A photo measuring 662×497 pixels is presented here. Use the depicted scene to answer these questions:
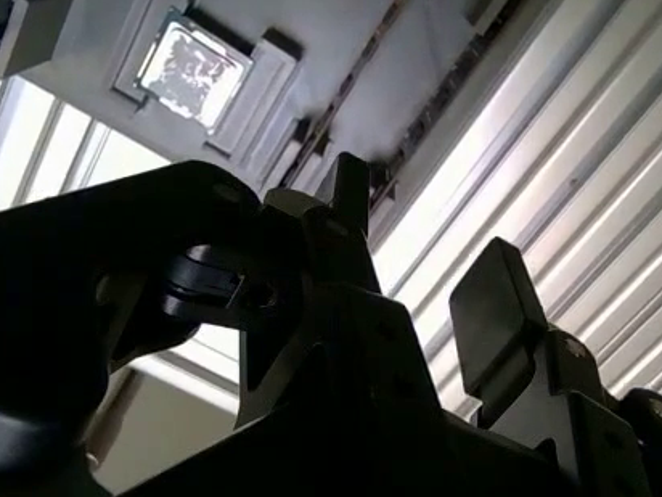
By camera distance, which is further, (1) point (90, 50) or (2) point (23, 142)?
(2) point (23, 142)

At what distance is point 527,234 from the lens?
0.302 meters

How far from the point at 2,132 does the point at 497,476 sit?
0.958 ft

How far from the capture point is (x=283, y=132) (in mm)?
280

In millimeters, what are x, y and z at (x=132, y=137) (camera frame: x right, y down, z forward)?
(-87, -49, 291)

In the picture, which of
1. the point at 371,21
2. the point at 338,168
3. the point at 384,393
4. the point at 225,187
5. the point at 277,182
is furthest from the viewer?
the point at 277,182

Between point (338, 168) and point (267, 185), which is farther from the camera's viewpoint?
point (267, 185)

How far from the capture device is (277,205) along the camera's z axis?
122mm

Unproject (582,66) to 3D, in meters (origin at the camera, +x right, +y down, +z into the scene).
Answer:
(0.108, -0.078, 0.263)

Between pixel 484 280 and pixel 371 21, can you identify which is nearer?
pixel 484 280

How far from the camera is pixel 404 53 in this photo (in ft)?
0.860

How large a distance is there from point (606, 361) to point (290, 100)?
21.7cm

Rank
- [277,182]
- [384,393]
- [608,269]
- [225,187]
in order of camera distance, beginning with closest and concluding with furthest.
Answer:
[384,393]
[225,187]
[277,182]
[608,269]

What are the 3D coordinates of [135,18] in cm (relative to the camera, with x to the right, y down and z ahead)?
(-7.6, -9.0, 25.6)

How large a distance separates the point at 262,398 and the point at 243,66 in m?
0.189

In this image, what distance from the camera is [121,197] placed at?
0.100m

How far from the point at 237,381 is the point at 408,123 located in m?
0.179

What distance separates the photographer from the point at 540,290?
316 millimetres

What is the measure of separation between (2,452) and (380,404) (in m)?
0.039

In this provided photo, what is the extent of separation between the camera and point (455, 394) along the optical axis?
13.73 inches

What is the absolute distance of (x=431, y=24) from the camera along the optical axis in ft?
0.839

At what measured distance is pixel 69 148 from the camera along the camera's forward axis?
303 mm

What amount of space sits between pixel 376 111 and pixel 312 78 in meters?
0.031
